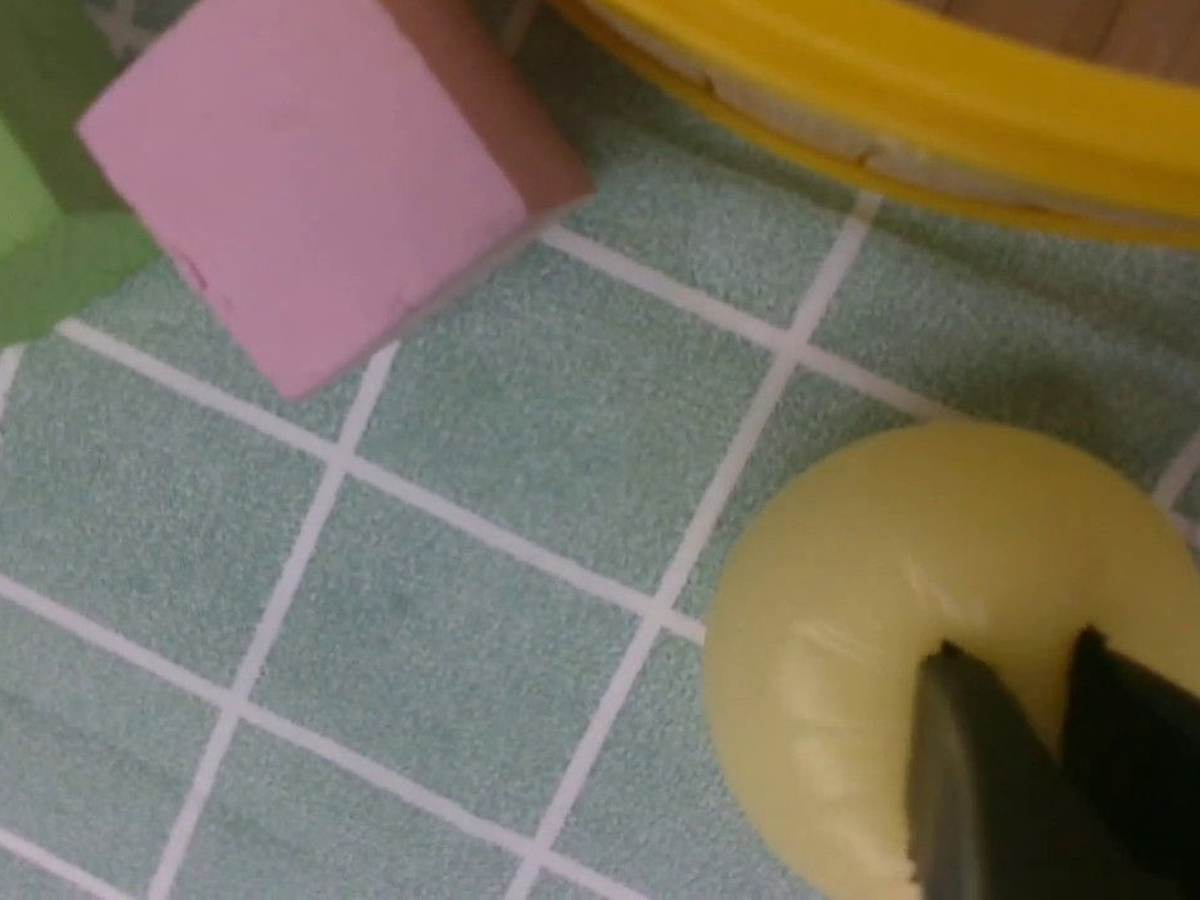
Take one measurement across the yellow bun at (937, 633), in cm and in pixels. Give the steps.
Actual size ≈ 5.4 cm
Edge pixels: (724, 774), (1145, 497)
Apparent size = √((1145 - 724)² + (774 - 497)²) = 504 px
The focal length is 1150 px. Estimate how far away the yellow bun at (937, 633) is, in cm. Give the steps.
Depth = focal length · actual size / apparent size = 1150 · 5.4 / 504 = 12.3 cm
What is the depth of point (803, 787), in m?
0.119
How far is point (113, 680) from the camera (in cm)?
16.7
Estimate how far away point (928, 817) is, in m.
0.104
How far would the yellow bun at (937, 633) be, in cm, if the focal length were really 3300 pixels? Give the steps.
Depth = focal length · actual size / apparent size = 3300 · 5.4 / 504 = 35.4 cm
